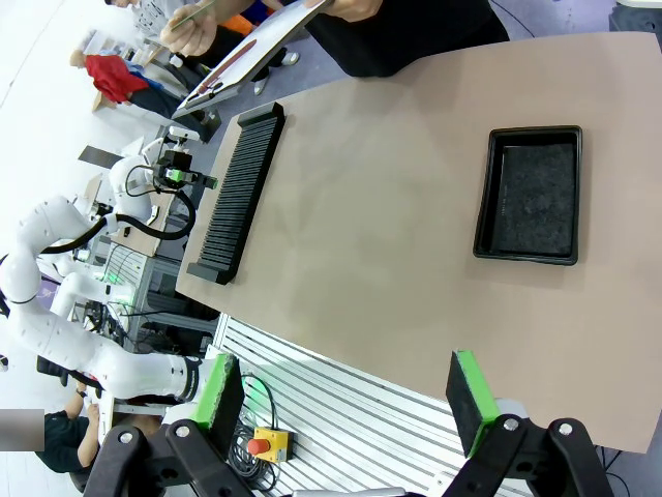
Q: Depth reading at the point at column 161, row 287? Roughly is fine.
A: 257 cm
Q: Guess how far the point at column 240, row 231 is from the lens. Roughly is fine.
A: 87 cm
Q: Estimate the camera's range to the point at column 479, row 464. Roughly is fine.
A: 8 cm
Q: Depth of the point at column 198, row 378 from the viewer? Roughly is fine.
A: 92 cm
